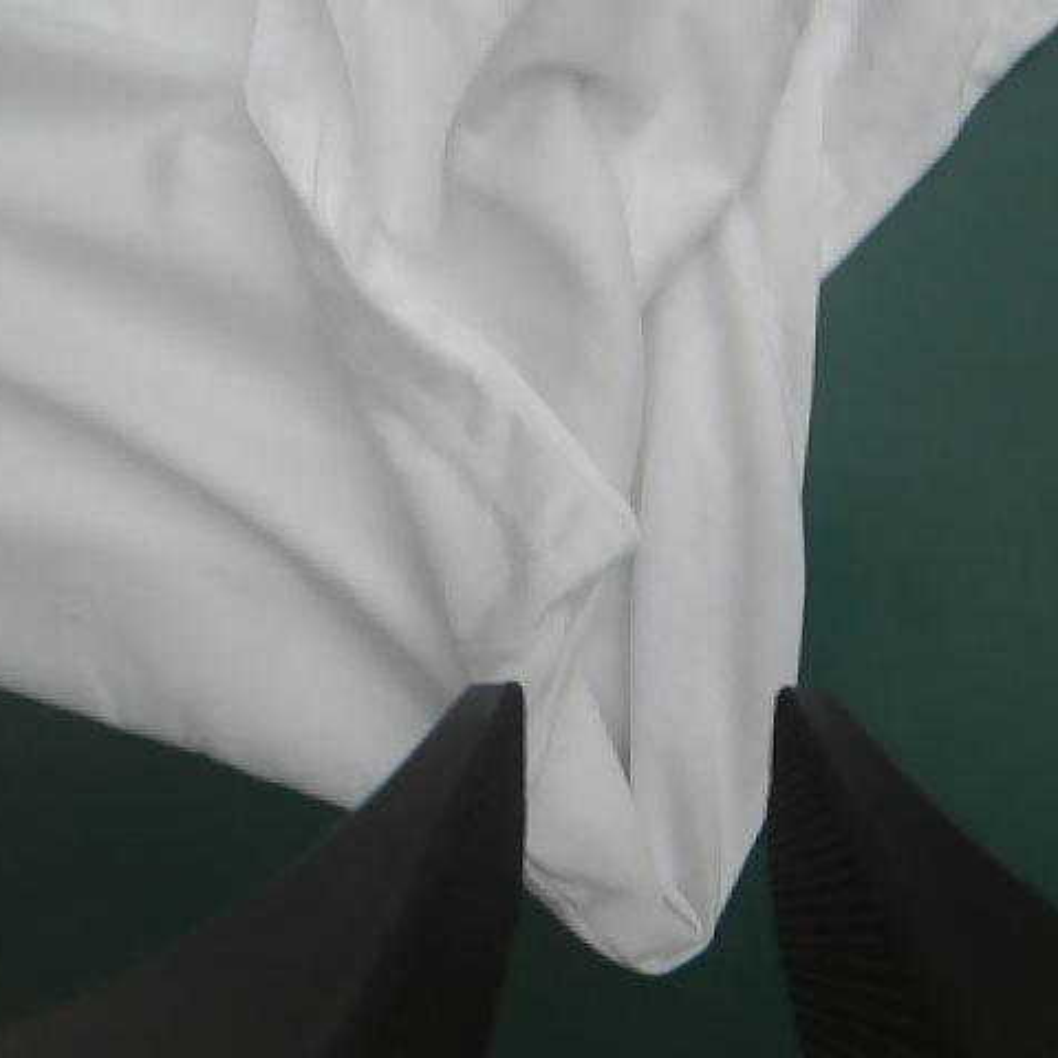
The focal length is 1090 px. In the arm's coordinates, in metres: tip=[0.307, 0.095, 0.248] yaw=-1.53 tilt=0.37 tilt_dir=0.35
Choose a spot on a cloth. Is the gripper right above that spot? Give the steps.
Cloth: pixel (375, 329)
Spot straight below the gripper: (707, 596)
Error right in the image ≈ -0.089 m
Error up in the image ≈ 0.069 m
Image right, in the arm's axes = (cos(yaw), sin(yaw)) = (cos(-1.53), sin(-1.53)) = (0.041, -0.999)
Image up, in the arm's axes = (-sin(yaw), cos(yaw)) = (0.999, 0.041)
Move = error right * image right + error up * image up = -0.089 * (0.041, -0.999) + 0.069 * (0.999, 0.041) = (0.065, 0.092) m
Target = tip + move = (0.307, 0.095) + (0.065, 0.092) = (0.372, 0.187) m
Length of the move = sqrt(0.065^2 + 0.092^2) = 0.113 m
Lined up (within 0.02 m)? 0.113 >= 0.02, so no
